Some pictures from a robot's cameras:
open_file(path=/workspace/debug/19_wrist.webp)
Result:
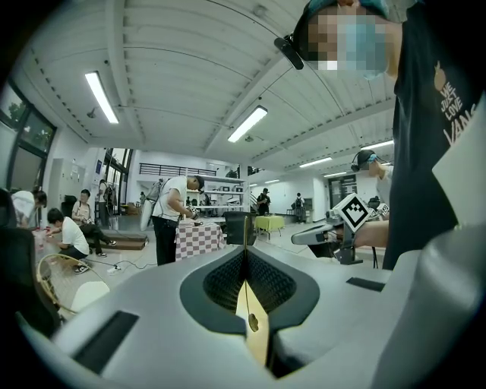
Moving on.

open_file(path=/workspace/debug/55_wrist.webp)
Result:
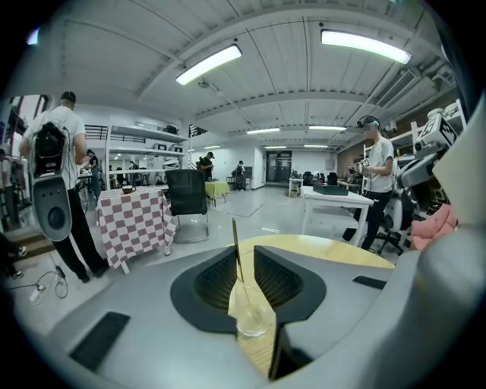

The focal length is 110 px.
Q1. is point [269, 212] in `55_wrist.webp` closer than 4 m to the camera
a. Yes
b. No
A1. a

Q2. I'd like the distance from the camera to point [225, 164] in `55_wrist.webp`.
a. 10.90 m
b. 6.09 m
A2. b

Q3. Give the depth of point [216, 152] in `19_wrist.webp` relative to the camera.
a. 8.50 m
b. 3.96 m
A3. b

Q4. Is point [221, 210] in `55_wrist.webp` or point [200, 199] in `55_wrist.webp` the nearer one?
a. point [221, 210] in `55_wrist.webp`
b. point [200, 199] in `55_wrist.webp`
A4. b

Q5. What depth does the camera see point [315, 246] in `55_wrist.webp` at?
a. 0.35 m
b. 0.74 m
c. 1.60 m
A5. a

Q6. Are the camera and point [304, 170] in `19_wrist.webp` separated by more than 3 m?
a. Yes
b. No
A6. a

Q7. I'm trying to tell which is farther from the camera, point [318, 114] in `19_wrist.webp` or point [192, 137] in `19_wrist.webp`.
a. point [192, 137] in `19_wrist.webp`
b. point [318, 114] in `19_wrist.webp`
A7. a

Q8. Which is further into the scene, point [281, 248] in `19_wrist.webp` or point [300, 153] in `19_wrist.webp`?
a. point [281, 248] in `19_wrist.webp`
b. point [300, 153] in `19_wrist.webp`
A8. b

